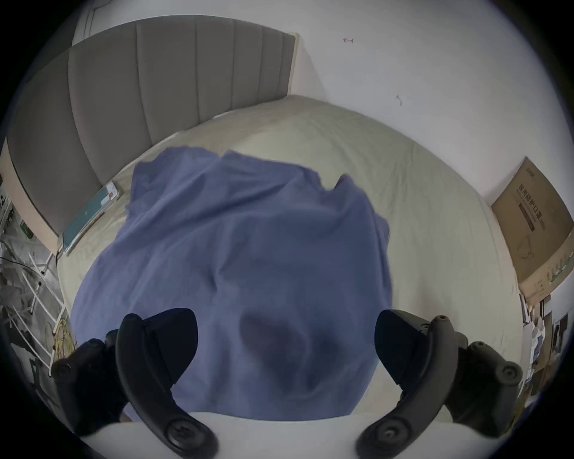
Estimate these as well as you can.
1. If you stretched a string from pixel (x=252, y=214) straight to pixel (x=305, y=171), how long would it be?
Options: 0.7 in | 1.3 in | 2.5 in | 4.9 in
4.9 in
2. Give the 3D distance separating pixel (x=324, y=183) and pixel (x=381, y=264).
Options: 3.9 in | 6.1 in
6.1 in
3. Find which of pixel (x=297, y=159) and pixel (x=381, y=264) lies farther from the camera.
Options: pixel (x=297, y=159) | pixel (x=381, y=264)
pixel (x=297, y=159)
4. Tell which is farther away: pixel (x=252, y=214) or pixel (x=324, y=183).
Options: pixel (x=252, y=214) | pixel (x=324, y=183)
pixel (x=324, y=183)
